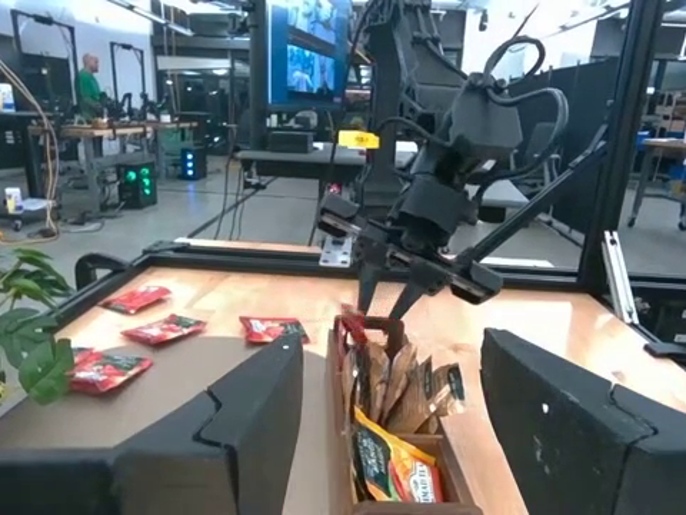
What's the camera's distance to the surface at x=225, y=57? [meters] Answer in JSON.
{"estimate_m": 4.54}
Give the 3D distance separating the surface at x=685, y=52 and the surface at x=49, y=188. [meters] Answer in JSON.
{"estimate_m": 5.83}
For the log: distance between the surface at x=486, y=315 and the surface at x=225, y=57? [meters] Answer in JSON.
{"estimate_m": 4.60}
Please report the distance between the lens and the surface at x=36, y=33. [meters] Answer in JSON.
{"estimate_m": 4.05}
